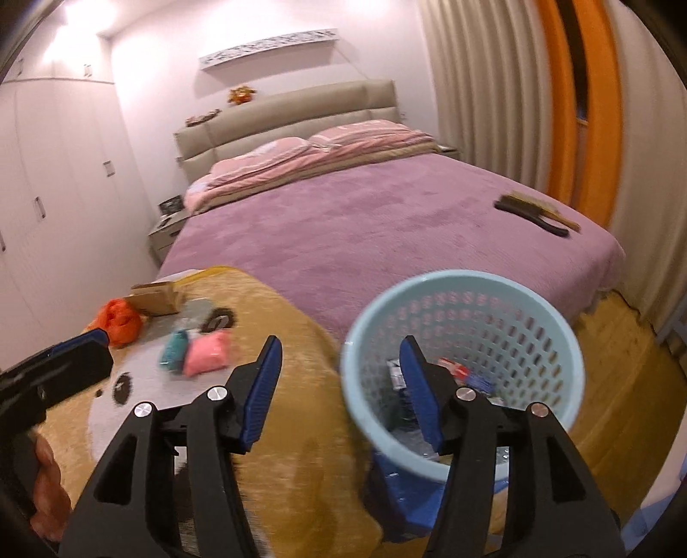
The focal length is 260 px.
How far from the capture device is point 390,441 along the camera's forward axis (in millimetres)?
190

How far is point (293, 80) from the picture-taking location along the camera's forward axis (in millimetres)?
1799

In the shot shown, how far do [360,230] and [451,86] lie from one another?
2.02 metres

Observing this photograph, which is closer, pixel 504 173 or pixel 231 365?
pixel 231 365

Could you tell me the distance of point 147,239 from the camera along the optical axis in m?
1.85

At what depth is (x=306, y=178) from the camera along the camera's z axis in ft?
5.09

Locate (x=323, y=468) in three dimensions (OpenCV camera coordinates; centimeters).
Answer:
(-1.5, 14.9, 16.9)

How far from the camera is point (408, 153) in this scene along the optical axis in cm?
162.8

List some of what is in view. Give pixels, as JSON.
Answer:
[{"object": "pale blue perforated basket", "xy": [464, 364]}]

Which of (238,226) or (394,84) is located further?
(394,84)

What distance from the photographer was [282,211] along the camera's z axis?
3.784ft

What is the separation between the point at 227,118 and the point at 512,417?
91.31 inches

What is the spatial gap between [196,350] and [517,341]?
417 millimetres

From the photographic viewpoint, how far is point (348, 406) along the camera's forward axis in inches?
9.10

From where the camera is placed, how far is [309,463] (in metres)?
0.17

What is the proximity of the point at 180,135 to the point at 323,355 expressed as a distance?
7.395 ft

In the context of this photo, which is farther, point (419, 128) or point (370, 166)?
point (419, 128)

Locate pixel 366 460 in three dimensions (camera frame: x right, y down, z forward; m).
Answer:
(0.024, 0.194, 0.234)
